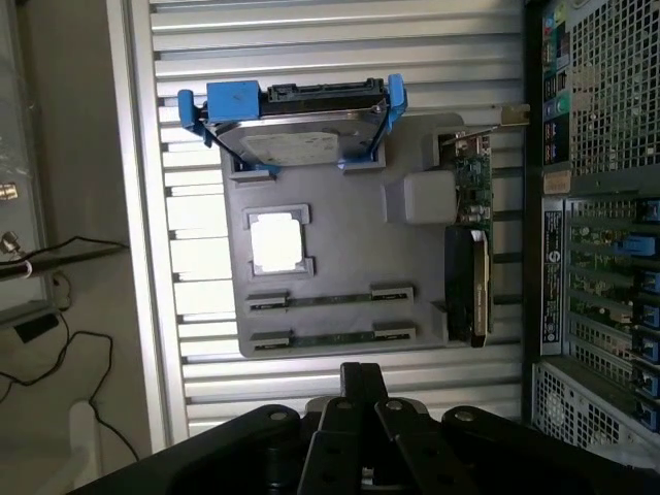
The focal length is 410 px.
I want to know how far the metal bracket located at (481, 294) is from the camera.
29.8 centimetres
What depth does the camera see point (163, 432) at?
38.9 centimetres
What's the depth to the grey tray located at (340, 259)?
36.7 centimetres
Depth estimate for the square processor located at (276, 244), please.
35.3 centimetres
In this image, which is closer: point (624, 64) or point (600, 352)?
point (624, 64)
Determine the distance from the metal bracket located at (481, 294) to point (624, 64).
17.2 centimetres
